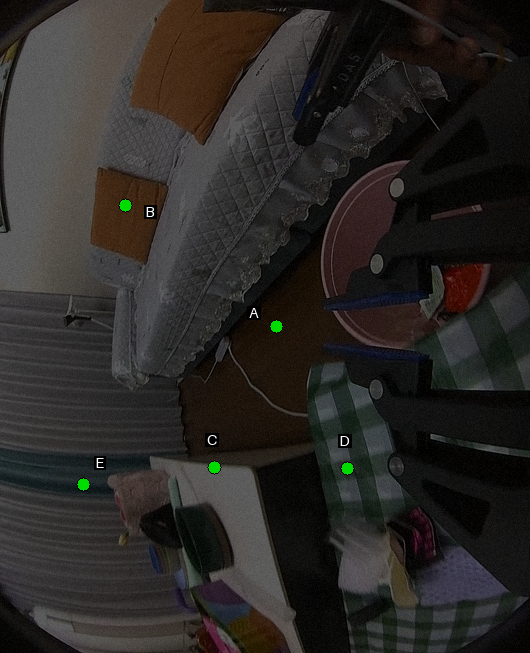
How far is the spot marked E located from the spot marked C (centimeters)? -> 179.6 cm
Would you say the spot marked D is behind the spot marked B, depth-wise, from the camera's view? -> Nope
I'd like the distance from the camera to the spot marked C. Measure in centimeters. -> 34.6 cm
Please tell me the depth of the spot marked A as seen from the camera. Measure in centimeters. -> 94.6 cm
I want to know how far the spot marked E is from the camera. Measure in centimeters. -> 120.2 cm
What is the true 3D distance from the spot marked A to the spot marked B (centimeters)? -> 95.4 cm
